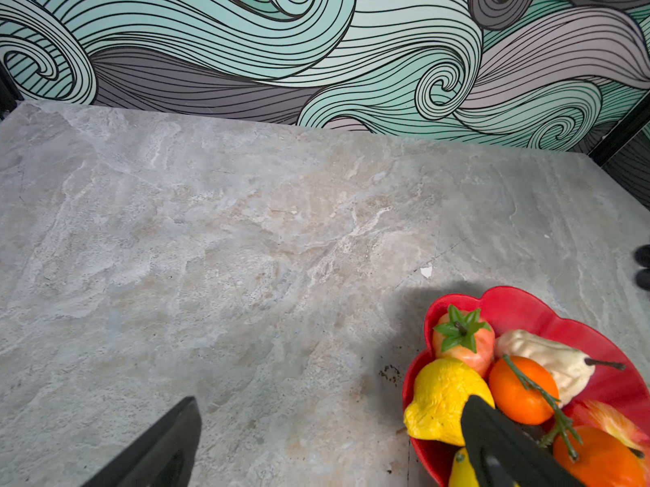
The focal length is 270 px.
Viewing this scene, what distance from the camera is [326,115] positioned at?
0.541 m

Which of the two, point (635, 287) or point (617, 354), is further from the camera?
point (635, 287)

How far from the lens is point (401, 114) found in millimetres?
561

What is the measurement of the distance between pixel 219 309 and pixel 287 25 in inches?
16.35

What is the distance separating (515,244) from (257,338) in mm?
399

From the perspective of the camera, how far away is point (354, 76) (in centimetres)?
49.9

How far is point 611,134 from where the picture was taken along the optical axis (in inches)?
25.36

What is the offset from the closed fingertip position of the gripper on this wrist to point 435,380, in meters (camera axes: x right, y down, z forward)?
(0.078, 0.042, 0.101)

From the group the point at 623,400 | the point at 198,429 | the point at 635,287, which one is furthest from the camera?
the point at 635,287

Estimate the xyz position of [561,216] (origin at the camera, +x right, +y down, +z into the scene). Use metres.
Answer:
(0.424, -0.046, 0.479)

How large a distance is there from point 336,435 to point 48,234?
357 mm

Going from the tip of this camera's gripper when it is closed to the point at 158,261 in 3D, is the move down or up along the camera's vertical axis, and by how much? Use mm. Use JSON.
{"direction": "up", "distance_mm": 33}

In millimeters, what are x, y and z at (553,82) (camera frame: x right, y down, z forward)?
(466, -305, 549)

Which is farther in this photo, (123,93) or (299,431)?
(123,93)

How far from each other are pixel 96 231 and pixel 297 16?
399 mm

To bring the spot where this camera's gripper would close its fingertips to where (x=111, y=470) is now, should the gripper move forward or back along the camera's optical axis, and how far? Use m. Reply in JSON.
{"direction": "back", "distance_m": 0.031}

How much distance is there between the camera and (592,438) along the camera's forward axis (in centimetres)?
18.2

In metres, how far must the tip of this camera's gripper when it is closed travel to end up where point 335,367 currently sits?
0.180

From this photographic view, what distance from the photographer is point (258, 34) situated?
0.437 m

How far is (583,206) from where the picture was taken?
1.678ft

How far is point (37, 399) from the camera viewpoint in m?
0.217

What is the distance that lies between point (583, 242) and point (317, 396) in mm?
499

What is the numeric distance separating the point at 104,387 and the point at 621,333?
1.903ft

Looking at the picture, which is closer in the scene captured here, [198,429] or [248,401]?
[198,429]

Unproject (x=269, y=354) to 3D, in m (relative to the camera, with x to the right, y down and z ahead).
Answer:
(-0.053, 0.100, 0.262)

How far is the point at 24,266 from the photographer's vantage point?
278 mm

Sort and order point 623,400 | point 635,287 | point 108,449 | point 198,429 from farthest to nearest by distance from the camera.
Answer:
1. point 635,287
2. point 623,400
3. point 108,449
4. point 198,429
